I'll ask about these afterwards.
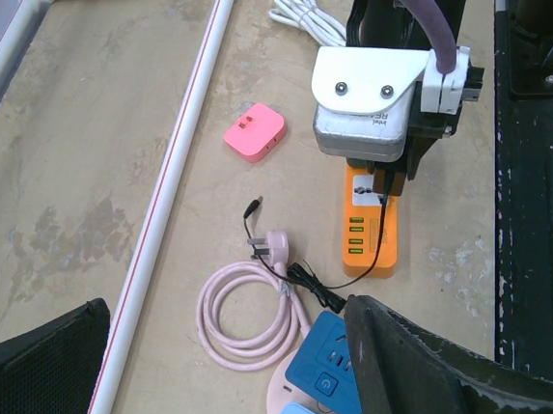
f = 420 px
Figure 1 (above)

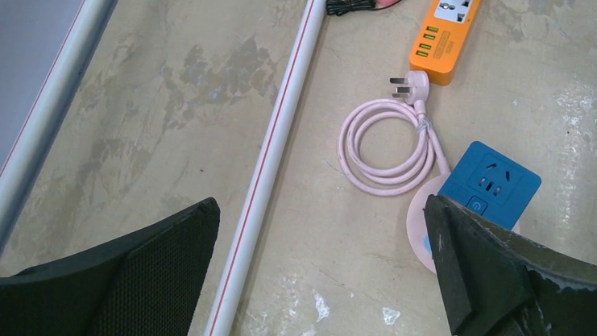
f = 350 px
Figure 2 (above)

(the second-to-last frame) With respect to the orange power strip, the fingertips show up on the left side of the frame.
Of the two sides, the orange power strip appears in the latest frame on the right.
